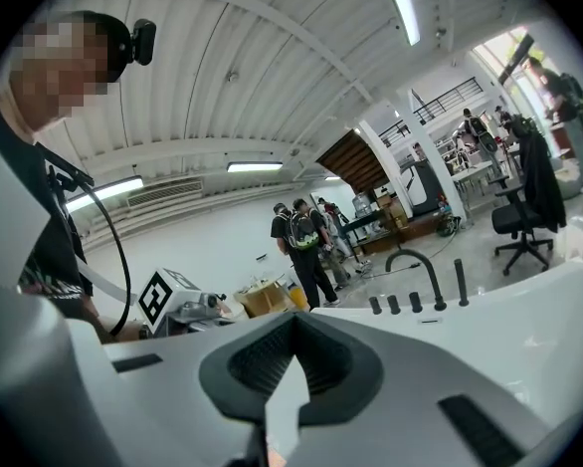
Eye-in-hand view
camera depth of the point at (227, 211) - 3.2 metres
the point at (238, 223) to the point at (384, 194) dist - 3.4 metres
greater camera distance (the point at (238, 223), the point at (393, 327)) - the point at (238, 223)
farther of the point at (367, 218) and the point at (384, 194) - the point at (384, 194)
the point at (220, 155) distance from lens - 2.1 metres
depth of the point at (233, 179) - 2.9 metres
